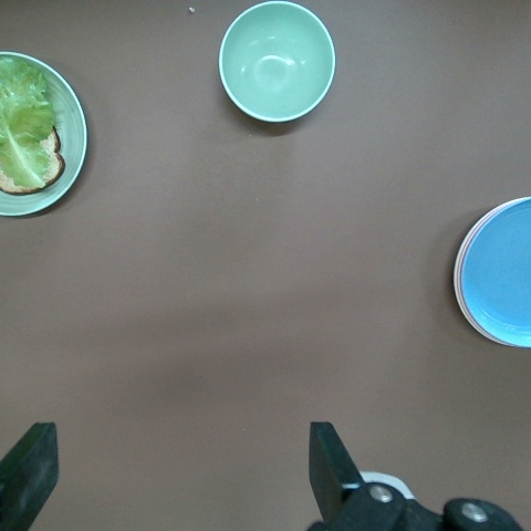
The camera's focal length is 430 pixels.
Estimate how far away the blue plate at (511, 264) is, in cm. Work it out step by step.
Real span: about 18.4 cm
Edges: (511, 204), (511, 344)
Span in pixels = 344 - 204 = 140 px
Depth = focal length * real span / span in pixels = 430 * 18.4 / 140 = 56.5 cm
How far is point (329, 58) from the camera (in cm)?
50.7
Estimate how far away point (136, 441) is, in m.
0.604
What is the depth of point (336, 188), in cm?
56.2
